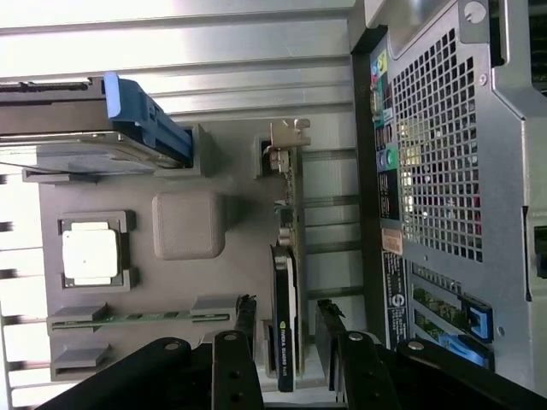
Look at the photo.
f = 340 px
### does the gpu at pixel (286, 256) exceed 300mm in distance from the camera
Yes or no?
no

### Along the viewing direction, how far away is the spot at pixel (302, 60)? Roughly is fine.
285mm

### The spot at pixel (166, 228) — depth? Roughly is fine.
141mm

